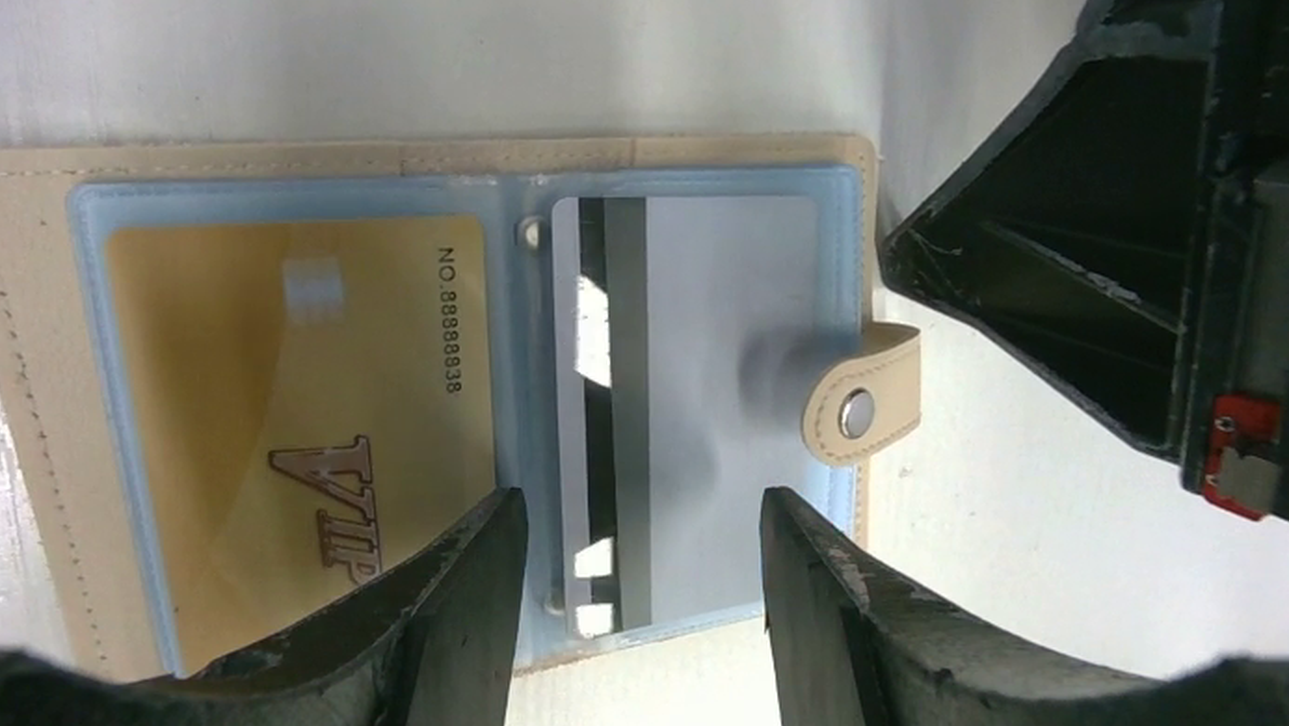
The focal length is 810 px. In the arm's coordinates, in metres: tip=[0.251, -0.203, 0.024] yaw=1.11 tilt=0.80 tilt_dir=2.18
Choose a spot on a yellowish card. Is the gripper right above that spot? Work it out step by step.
Yellowish card: pixel (302, 326)
Going straight down, the gripper lands at: (623, 492)
Offset right in the image ≈ -0.054 m
Offset up in the image ≈ 0.035 m
Image right, in the arm's axes = (cos(yaw), sin(yaw)) = (cos(1.11), sin(1.11)) = (0.445, 0.896)
Image up, in the arm's axes = (-sin(yaw), cos(yaw)) = (-0.896, 0.445)
Move = offset right * image right + offset up * image up = -0.054 * (0.445, 0.896) + 0.035 * (-0.896, 0.445) = (-0.055, -0.033) m
Goal = tip + move = (0.251, -0.203) + (-0.055, -0.033) = (0.196, -0.236) m
Distance to move = sqrt((-0.055)^2 + (-0.033)^2) = 0.064 m
Lined up (within 0.02 m)? 0.064 >= 0.02, so no
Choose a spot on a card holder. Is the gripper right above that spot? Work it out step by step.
Card holder: pixel (253, 447)
Going straight down, the gripper lands at: (623, 492)
Offset right in the image ≈ -0.063 m
Offset up in the image ≈ 0.017 m
Image right, in the arm's axes = (cos(yaw), sin(yaw)) = (cos(1.11), sin(1.11)) = (0.445, 0.896)
Image up, in the arm's axes = (-sin(yaw), cos(yaw)) = (-0.896, 0.445)
Move = offset right * image right + offset up * image up = -0.063 * (0.445, 0.896) + 0.017 * (-0.896, 0.445) = (-0.043, -0.049) m
Goal = tip + move = (0.251, -0.203) + (-0.043, -0.049) = (0.208, -0.252) m
Distance to move = sqrt((-0.043)^2 + (-0.049)^2) = 0.065 m
Lined up (within 0.02 m)? 0.065 >= 0.02, so no
